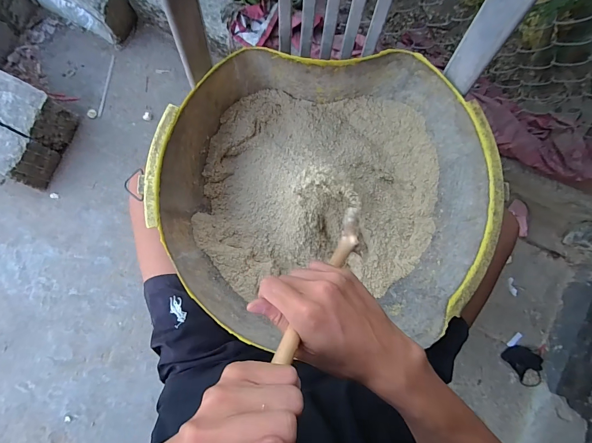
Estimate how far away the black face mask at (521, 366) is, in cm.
98.4
